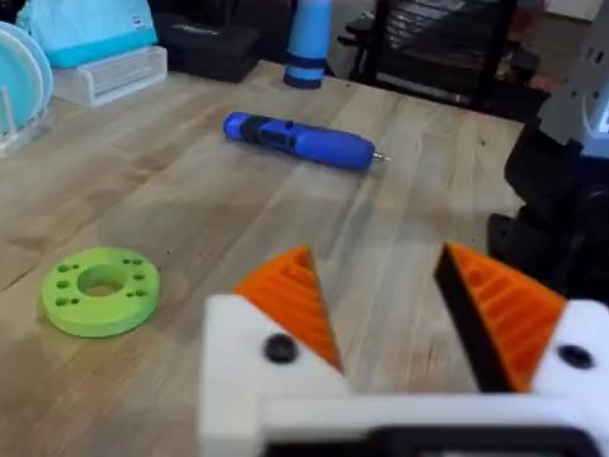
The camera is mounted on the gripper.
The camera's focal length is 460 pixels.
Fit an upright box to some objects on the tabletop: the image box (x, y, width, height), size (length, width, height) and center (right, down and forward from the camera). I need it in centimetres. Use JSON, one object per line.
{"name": "green plastic disc", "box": [42, 248, 118, 90], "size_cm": [8.6, 8.2, 2.1], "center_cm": [-16.3, 5.4, 36.3]}

